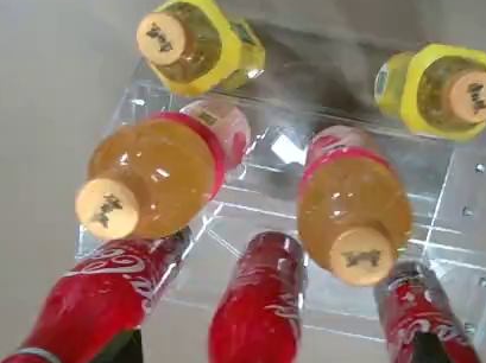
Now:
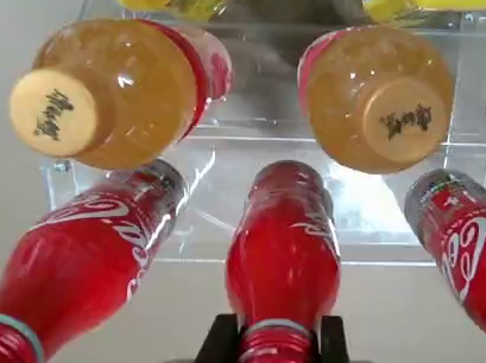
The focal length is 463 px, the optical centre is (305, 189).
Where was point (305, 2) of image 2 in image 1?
[326, 85]
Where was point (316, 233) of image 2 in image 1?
[285, 315]
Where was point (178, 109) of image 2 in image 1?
[198, 193]
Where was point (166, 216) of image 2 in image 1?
[173, 264]
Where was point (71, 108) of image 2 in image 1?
[120, 207]
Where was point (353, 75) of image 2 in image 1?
[337, 194]
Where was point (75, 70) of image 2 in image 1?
[125, 175]
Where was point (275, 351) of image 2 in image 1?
out of view
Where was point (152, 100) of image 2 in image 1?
[179, 192]
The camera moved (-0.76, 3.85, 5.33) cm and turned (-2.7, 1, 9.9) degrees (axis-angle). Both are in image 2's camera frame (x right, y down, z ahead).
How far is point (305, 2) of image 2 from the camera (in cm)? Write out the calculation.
Match in image 1: (326, 85)
Lens distortion: small
Without the rotation = (326, 85) rotated by (2.7, -1, -9.9) degrees = (298, 61)
Disparity in y = 61 − 2 = 59 px
Pixels from centre = 61 − 189 = -128 px
Depth = (focal length × move down − pixels from centre × move ahead) ÷ disparity = (463 × 3.85 − (-128) × 5.33) ÷ 59 = (1782.55 − (-682.24)) ÷ 59 = 2464.79 ÷ 59 = 41.8 cm
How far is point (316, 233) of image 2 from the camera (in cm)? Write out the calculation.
Match in image 1: (285, 315)
Lens distortion: small
Without the rotation = (285, 315) rotated by (2.7, -1, -9.9) degrees = (297, 294)
Disparity in y = 294 − 233 = 61 px
Pixels from centre = 294 − 189 = 105 px
Depth = (focal length × move down − pixels from centre × move ahead) ÷ disparity = (463 × 3.85 − 105 × 5.33) ÷ 61 = (1782.55 − 559.65) ÷ 61 = 1222.9 ÷ 61 = 20.0 cm
